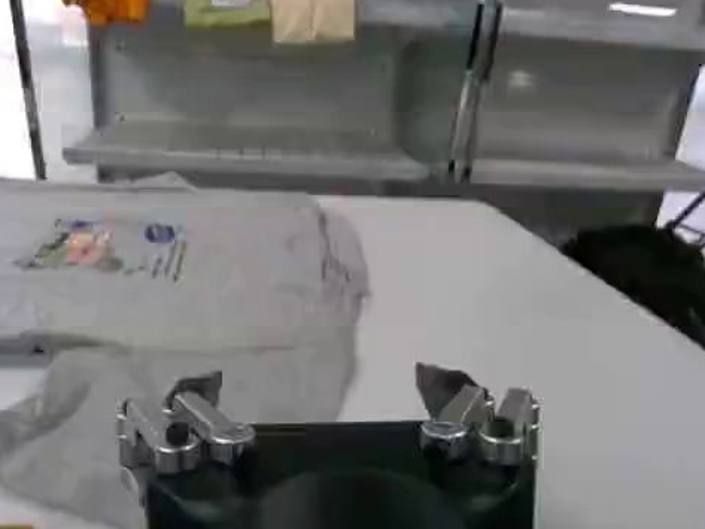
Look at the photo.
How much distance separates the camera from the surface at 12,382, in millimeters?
277 mm
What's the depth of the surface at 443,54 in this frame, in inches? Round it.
53 in
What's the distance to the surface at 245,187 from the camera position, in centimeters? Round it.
158 cm
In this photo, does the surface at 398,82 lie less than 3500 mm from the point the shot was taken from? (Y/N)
Y
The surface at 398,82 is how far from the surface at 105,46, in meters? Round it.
0.88 m
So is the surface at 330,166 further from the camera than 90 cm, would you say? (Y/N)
Y
